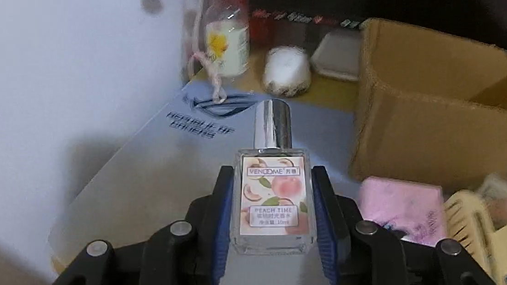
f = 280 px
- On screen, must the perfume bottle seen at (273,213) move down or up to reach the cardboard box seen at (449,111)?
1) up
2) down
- 1
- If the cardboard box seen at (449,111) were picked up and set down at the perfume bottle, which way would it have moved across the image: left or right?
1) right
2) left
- 2
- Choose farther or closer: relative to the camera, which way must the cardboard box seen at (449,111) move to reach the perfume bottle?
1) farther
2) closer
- 2
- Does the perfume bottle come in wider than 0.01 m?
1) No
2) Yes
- 2
